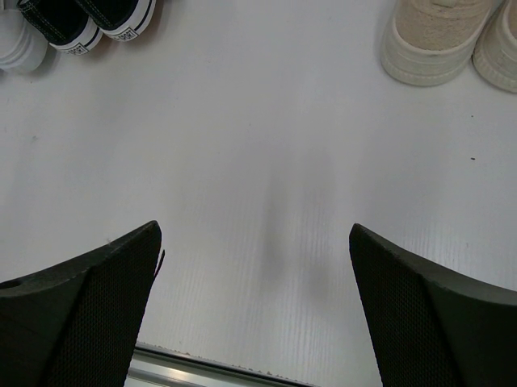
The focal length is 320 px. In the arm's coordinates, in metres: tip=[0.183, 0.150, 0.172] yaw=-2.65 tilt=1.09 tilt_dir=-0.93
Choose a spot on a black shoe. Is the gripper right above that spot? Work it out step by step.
Black shoe: at (67, 27)
Where the gripper would land: (304, 243)
Offset right in the picture ≈ -0.244 m
Offset up in the picture ≈ 0.234 m
Picture right, in the arm's axes = (cos(yaw), sin(yaw)) = (cos(-2.65), sin(-2.65)) = (-0.882, -0.472)
Picture up, in the arm's axes = (-sin(yaw), cos(yaw)) = (0.472, -0.882)
Move = offset right · picture right + offset up · picture up = -0.244 · (-0.882, -0.472) + 0.234 · (0.472, -0.882) = (0.326, -0.091) m
Goal = tip + move = (0.183, 0.150) + (0.326, -0.091) = (0.509, 0.059) m
Length of the move = √(0.326² + (-0.091)²) = 0.338 m
Lined up (within 0.02 m)? 0.338 ≥ 0.02, so no
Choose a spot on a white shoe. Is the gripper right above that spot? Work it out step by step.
White shoe: at (431, 35)
Where the gripper would land: (304, 243)
Offset right in the picture ≈ 0.113 m
Offset up in the picture ≈ 0.157 m
Picture right, in the arm's axes = (cos(yaw), sin(yaw)) = (cos(-2.65), sin(-2.65)) = (-0.882, -0.472)
Picture up, in the arm's axes = (-sin(yaw), cos(yaw)) = (0.472, -0.882)
Move = offset right · picture right + offset up · picture up = 0.113 · (-0.882, -0.472) + 0.157 · (0.472, -0.882) = (-0.026, -0.192) m
Goal = tip + move = (0.183, 0.150) + (-0.026, -0.192) = (0.157, -0.042) m
Length of the move = √((-0.026)² + (-0.192)²) = 0.194 m
Lined up (within 0.02 m)? 0.194 ≥ 0.02, so no
